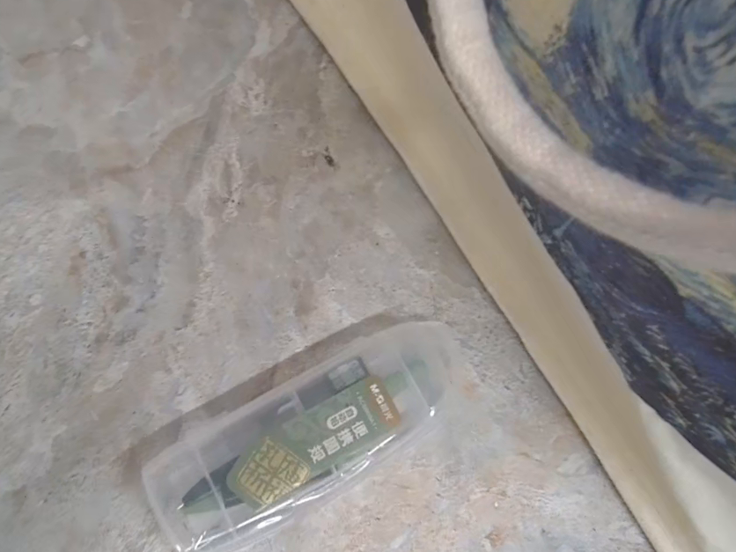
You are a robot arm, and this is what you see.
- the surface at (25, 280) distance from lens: 22.2 cm
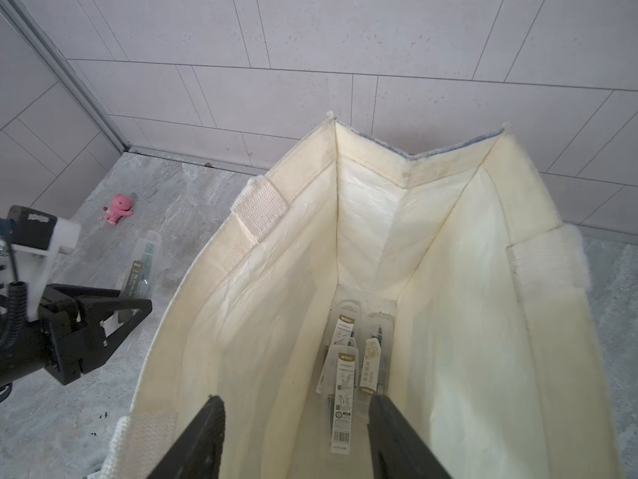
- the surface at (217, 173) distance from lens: 62.1 cm
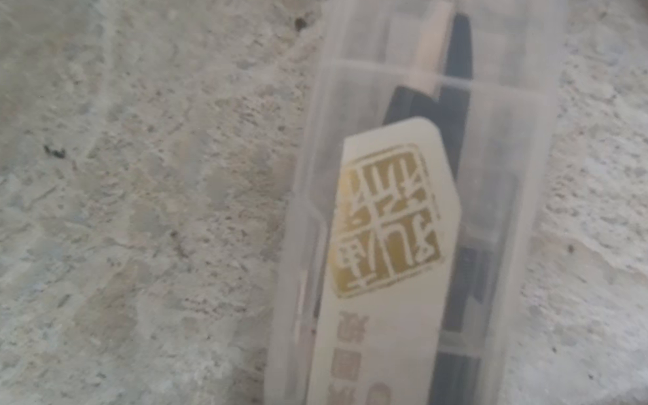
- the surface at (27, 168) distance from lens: 9.8 cm
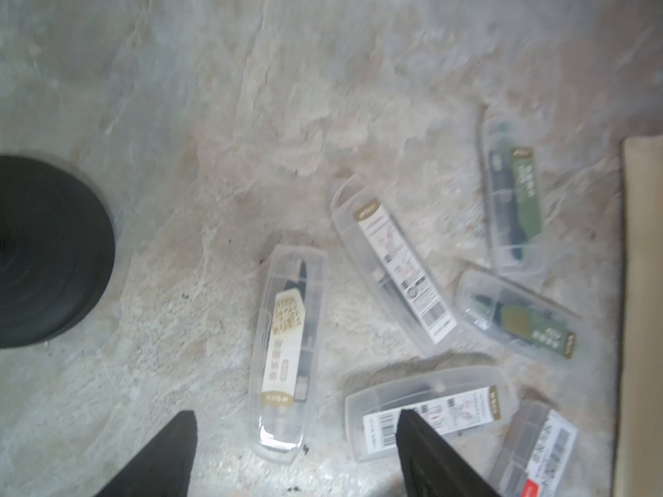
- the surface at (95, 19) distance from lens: 18.5 cm
